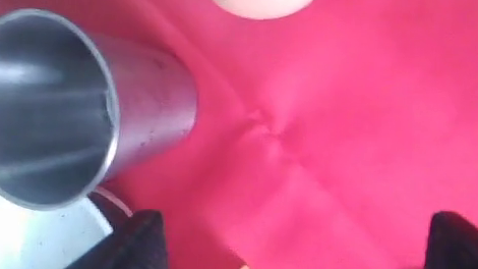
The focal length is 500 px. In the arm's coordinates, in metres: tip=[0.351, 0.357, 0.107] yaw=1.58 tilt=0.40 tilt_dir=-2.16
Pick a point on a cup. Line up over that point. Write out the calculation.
Cup: pixel (73, 104)
Where the gripper would land: (379, 149)
Error right in the picture: about -0.155 m
Error up in the picture: about 0.013 m
Picture right, in the arm's axes = (cos(yaw), sin(yaw)) = (cos(1.58), sin(1.58)) = (-0.009, 1.000)
Picture up, in the arm's axes = (-sin(yaw), cos(yaw)) = (-1.000, -0.009)
Move = error right * picture right + error up * picture up = -0.155 * (-0.009, 1.000) + 0.013 * (-1.000, -0.009) = (-0.012, -0.155) m
New position = tip + move = (0.351, 0.357) + (-0.012, -0.155) = (0.339, 0.202) m
Distance to move = sqrt((-0.012)^2 + (-0.155)^2) = 0.155 m
Lined up before the move (within 0.02 m)? 0.155 >= 0.02, so no
